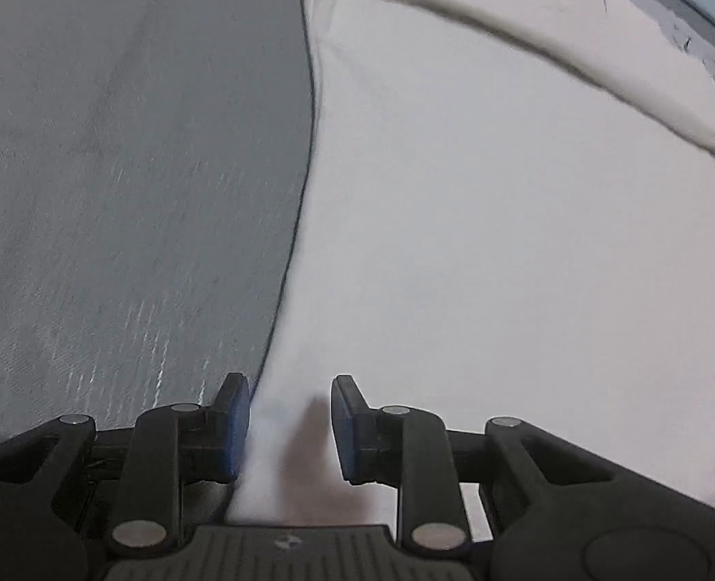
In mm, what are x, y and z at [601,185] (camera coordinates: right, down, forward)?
(168, -69, 315)

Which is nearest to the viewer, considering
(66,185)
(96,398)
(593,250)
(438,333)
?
(96,398)

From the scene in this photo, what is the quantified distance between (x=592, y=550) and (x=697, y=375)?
12.23 inches

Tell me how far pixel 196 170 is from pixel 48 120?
77 millimetres

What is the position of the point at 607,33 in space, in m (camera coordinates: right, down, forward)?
(0.246, -0.236, 0.398)

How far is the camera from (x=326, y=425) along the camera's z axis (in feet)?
0.639

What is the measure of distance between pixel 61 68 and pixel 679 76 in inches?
21.55

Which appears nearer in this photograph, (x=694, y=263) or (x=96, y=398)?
(x=96, y=398)

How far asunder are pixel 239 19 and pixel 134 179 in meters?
0.124

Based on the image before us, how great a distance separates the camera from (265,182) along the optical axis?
223mm

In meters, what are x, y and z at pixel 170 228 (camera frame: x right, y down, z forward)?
(-0.077, -0.025, 0.200)

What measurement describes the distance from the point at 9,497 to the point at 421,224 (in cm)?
21.5

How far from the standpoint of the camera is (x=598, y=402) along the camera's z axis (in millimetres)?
251

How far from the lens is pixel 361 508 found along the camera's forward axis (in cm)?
18.8

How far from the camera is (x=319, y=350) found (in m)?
0.205

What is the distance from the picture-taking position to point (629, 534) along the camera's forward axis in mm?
59

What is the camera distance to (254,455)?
0.593ft

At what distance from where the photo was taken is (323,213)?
0.228m

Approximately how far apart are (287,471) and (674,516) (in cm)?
14.7

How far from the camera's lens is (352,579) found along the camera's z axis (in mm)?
55

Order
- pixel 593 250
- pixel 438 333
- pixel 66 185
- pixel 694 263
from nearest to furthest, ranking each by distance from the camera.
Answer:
pixel 66 185, pixel 438 333, pixel 593 250, pixel 694 263

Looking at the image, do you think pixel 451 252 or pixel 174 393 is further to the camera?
pixel 451 252

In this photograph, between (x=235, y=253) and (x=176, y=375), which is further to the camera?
(x=235, y=253)
